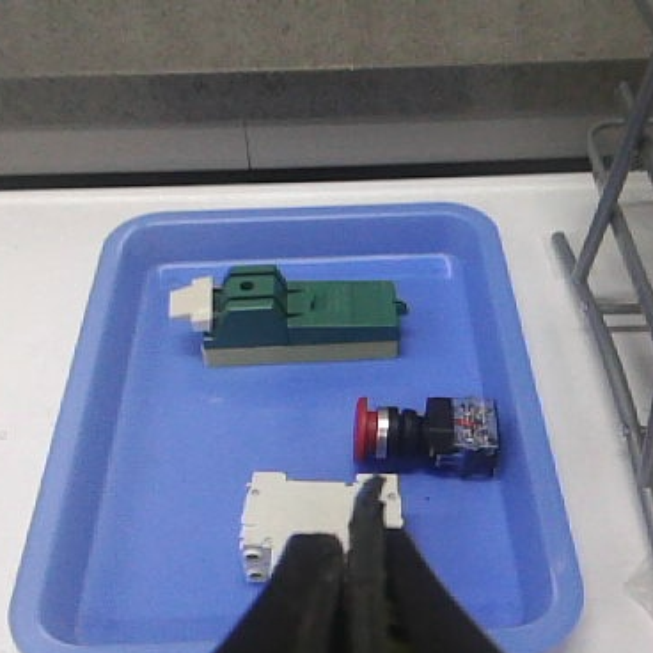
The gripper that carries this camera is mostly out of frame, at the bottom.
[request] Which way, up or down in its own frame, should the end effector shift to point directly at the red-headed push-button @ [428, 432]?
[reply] Down
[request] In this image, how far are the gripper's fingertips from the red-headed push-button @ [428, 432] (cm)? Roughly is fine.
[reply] 34 cm
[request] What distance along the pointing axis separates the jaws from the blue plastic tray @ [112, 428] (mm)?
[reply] 357 mm
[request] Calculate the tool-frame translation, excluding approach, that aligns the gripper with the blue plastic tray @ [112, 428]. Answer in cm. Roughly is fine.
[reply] Left: 13 cm and down: 12 cm
